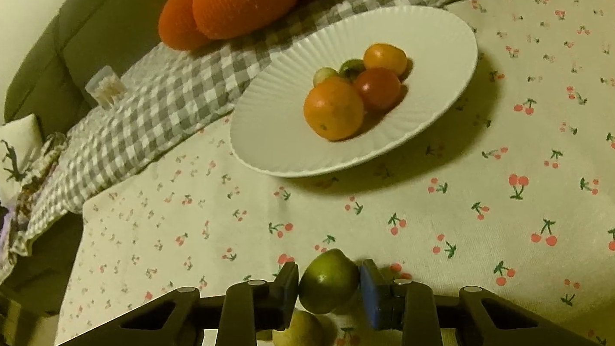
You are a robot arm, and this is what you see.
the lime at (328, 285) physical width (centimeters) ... 2.9
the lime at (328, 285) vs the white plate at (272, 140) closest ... lime
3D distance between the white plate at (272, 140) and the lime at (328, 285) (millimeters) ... 153
